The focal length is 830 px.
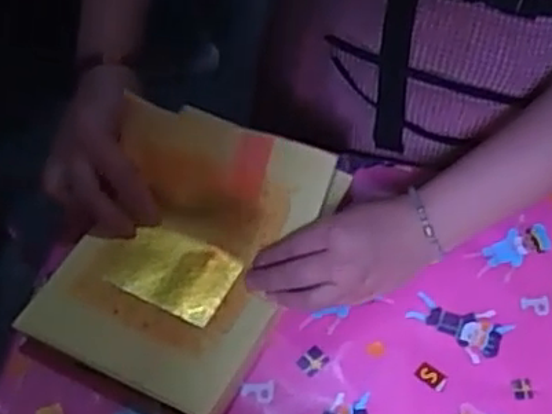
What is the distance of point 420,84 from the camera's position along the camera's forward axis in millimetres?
638

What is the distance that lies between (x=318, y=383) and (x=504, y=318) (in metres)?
0.153

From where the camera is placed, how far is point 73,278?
25.14 inches

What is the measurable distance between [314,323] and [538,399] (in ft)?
0.585

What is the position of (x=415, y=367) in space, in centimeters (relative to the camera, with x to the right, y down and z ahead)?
(10.4, 12.1, 61.3)

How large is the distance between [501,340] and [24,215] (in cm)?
104.0

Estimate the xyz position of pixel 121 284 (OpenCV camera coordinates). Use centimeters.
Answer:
(-11.3, 5.8, 63.5)

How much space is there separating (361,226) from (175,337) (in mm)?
158

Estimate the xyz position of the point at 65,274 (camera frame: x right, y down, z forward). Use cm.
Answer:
(-15.5, 5.1, 64.2)

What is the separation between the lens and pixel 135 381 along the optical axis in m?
0.594

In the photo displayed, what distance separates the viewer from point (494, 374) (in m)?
0.607

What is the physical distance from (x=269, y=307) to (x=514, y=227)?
215mm

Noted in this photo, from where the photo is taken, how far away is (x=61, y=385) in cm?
61.3

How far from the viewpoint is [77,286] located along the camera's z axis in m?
0.636

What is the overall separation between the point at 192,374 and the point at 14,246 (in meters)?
0.989

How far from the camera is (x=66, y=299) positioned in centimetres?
63.0

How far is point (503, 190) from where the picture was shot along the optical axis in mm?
584

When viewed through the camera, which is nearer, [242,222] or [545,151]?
[545,151]

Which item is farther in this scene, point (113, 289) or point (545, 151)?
point (113, 289)

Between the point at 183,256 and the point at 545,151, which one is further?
the point at 183,256

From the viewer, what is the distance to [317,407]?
0.598 m
